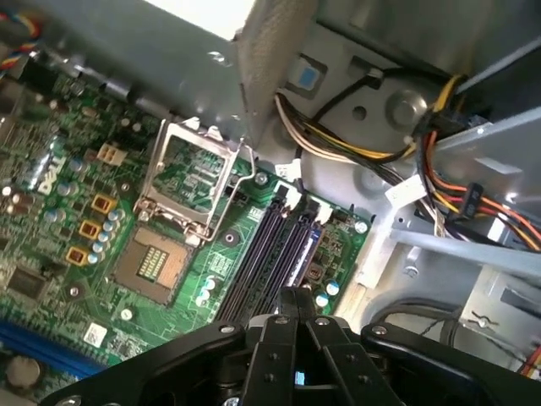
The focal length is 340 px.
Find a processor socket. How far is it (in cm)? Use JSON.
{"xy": [156, 263], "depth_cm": 21.6}
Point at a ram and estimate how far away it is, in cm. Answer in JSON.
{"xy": [304, 245], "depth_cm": 21.0}
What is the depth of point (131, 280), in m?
0.214
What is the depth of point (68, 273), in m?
0.215
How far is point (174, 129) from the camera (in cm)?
19.4
